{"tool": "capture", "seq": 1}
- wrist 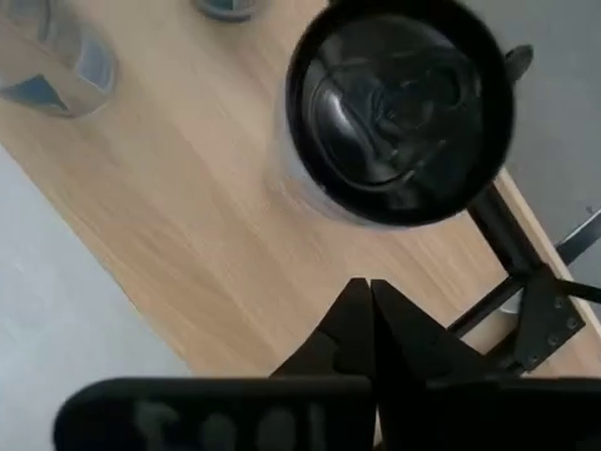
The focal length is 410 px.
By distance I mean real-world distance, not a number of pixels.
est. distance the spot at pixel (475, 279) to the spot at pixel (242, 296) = 147 mm
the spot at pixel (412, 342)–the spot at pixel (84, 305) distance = 228 mm
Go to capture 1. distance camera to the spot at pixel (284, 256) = 240 mm
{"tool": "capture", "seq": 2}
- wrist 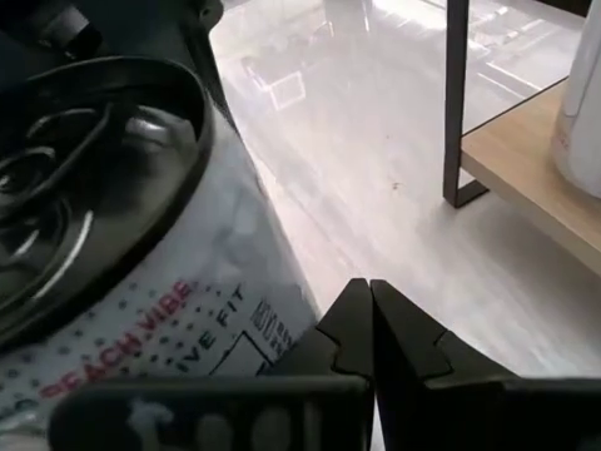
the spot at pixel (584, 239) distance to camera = 150 mm
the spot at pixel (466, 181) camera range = 223 mm
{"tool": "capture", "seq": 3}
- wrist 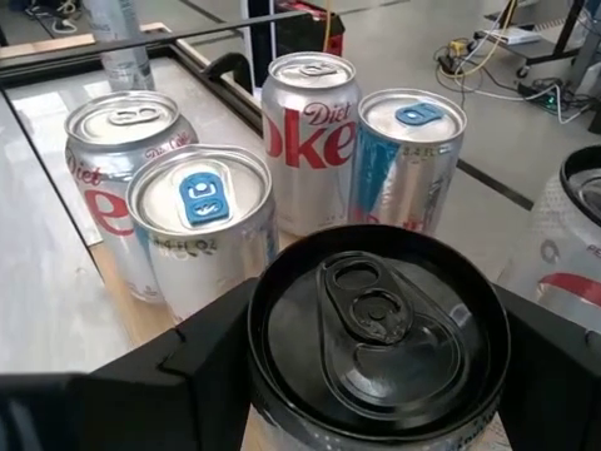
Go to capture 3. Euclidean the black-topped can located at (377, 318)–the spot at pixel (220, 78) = 593 mm
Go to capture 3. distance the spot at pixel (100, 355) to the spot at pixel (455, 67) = 2808 mm
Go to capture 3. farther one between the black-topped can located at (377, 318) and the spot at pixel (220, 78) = The spot at pixel (220, 78)
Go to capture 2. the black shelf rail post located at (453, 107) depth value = 184 mm
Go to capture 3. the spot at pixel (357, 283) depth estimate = 91 mm
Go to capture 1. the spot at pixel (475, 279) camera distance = 253 mm
